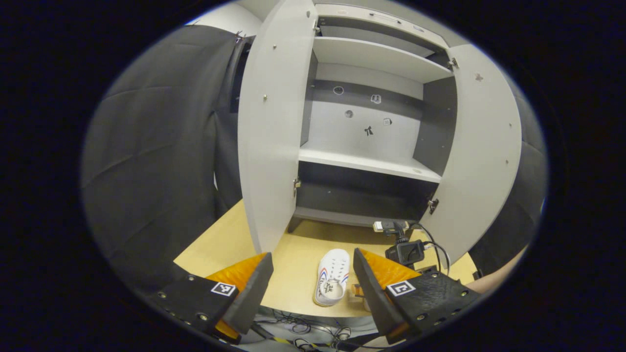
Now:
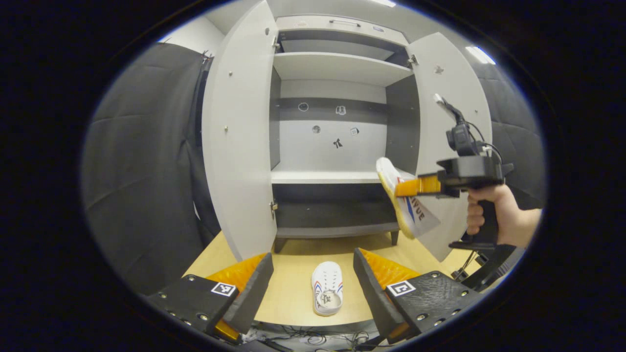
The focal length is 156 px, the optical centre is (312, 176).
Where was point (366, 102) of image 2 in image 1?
[403, 95]
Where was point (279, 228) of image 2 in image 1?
[297, 206]
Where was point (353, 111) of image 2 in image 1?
[388, 102]
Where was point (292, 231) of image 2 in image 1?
[310, 212]
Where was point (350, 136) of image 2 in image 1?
[382, 125]
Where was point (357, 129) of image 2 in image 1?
[390, 120]
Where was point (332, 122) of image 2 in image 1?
[366, 109]
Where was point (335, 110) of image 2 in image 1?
[370, 98]
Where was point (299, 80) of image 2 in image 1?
[337, 63]
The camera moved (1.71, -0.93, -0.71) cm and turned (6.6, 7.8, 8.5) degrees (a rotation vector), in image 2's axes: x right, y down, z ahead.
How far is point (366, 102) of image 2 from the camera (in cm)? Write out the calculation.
In image 1: (403, 95)
Lens distortion: too large to triangulate
Depth ≈ 61.9 cm
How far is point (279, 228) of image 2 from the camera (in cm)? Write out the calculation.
In image 1: (297, 206)
Lens distortion: too large to triangulate
Depth ≈ 49.8 cm
